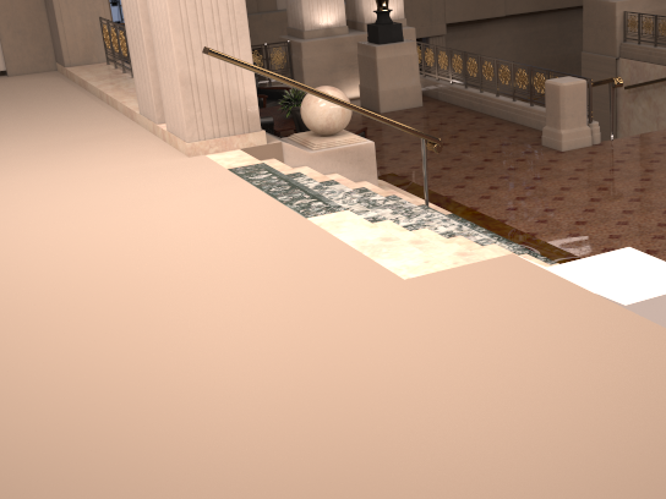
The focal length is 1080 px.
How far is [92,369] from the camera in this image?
5604mm

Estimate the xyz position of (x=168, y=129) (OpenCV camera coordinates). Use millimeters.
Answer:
(-1534, -1127, 10477)

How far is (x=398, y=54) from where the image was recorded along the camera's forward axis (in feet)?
52.0

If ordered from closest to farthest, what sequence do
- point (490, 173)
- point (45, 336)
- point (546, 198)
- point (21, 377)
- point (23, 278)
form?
point (21, 377), point (45, 336), point (23, 278), point (546, 198), point (490, 173)

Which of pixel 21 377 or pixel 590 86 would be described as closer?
pixel 21 377

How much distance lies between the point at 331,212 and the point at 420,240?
75cm

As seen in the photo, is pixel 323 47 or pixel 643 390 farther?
pixel 323 47

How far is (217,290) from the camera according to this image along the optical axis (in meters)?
6.55

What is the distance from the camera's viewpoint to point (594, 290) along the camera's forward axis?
6.36m

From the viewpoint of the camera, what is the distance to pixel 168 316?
245 inches

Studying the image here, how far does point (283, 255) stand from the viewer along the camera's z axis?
23.2 feet

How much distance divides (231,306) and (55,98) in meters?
8.00

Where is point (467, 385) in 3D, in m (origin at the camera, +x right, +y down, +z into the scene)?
(0.63, 0.64, 4.99)

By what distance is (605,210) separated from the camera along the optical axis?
10543mm

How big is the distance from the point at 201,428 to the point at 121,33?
9738 millimetres

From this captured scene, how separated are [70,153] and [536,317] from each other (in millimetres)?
6104

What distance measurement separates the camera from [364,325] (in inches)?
228

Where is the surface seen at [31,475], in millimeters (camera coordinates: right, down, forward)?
(-1252, 947, 4619)

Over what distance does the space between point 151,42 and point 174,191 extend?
7.81 ft

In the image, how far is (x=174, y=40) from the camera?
9655mm

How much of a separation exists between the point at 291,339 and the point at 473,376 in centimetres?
110

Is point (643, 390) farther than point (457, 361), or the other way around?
point (457, 361)

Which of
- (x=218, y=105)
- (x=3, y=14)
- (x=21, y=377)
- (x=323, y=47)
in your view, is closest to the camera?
(x=21, y=377)
